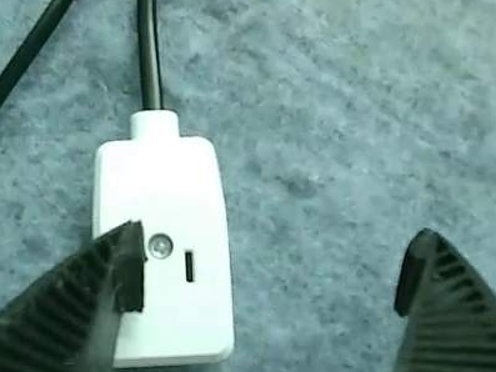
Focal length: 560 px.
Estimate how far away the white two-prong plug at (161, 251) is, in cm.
13.4
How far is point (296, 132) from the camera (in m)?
0.171
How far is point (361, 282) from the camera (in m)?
0.163
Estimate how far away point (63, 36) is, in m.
0.171
